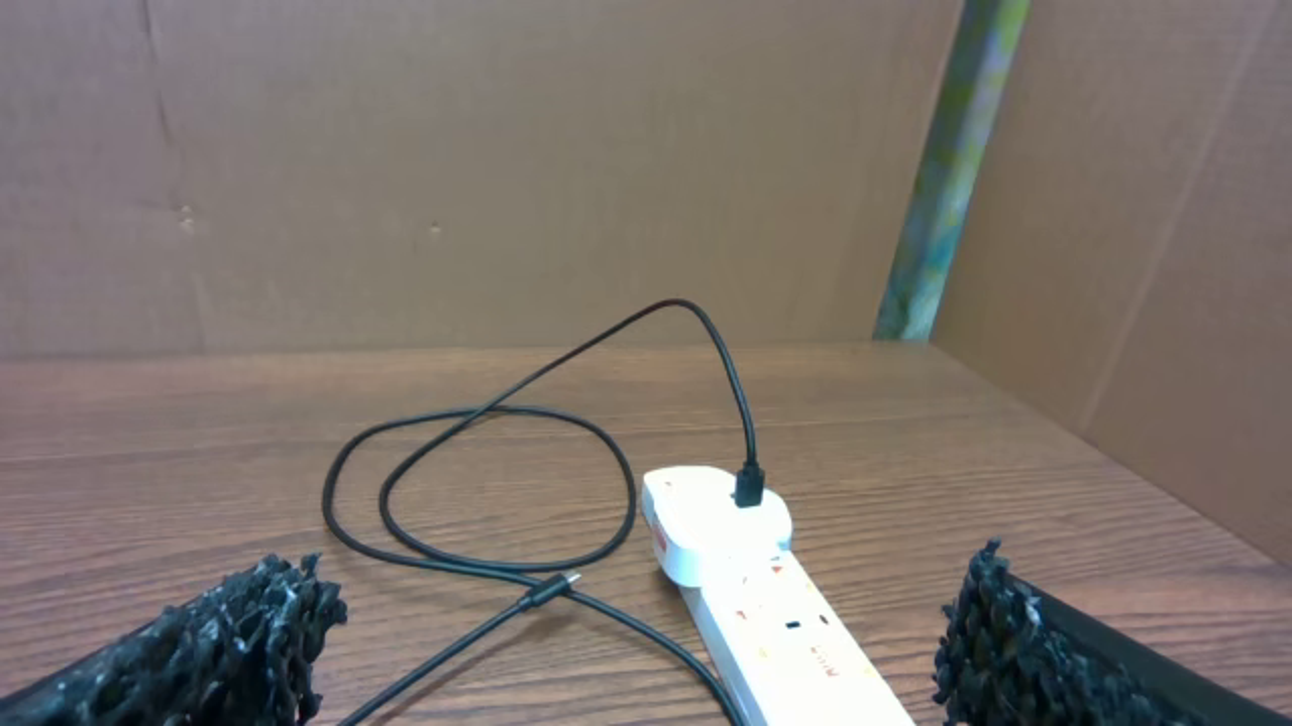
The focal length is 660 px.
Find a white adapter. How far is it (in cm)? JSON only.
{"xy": [800, 676], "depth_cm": 27.9}
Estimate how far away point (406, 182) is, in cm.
54.4
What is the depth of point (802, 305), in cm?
68.3
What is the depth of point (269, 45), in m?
0.484
